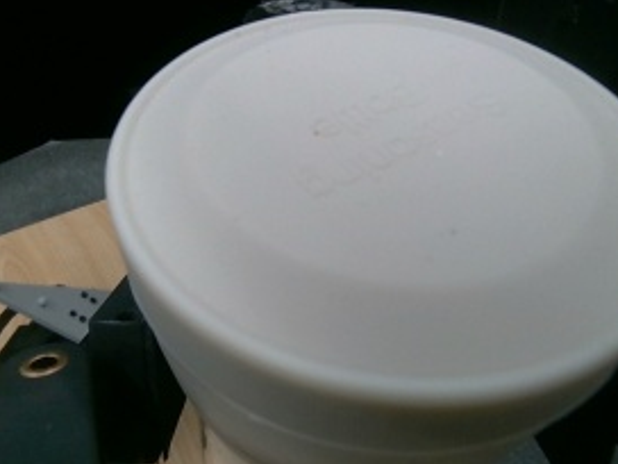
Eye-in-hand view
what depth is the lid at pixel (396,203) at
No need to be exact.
I'd say 6 cm.

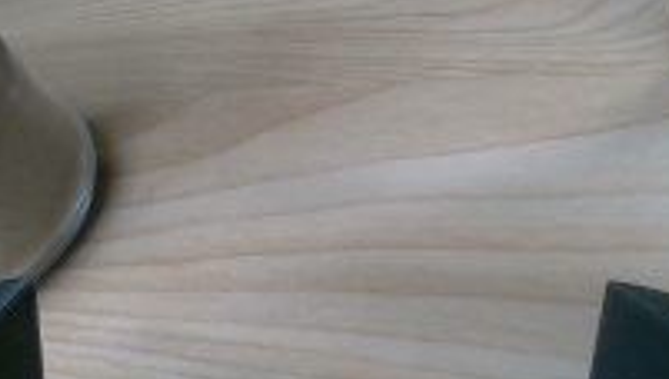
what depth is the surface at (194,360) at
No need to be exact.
I'd say 16 cm.

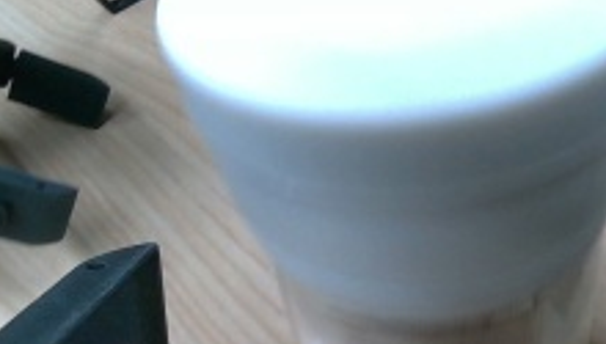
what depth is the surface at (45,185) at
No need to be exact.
I'd say 23 cm.

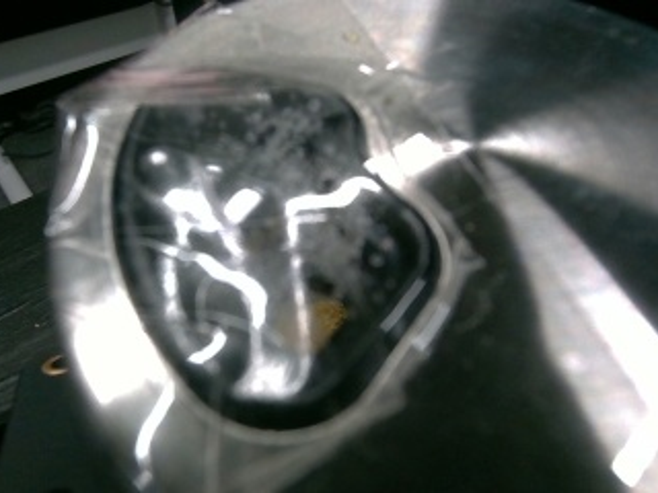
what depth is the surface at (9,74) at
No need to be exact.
I'd say 247 cm.

